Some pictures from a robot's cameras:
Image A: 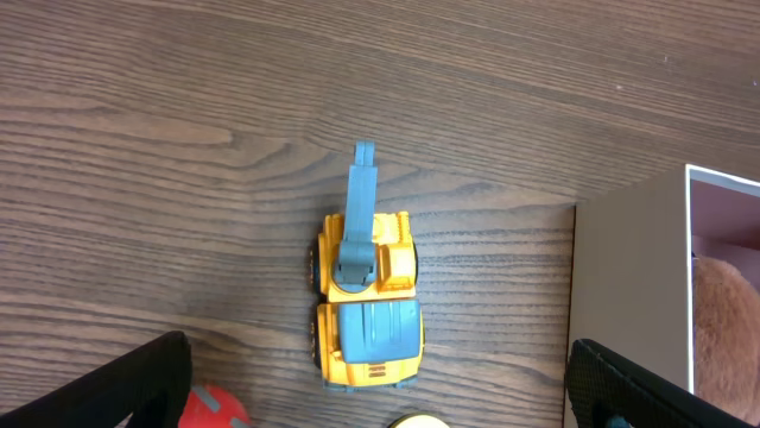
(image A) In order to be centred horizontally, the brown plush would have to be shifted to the left.
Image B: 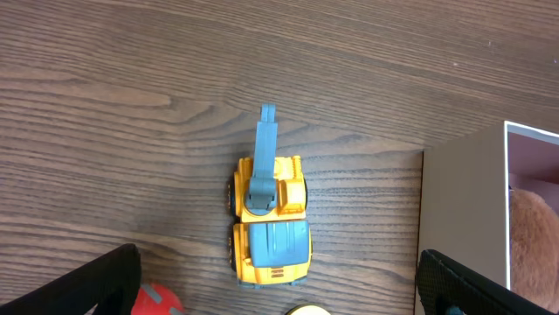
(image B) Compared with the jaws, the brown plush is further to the right in the image.
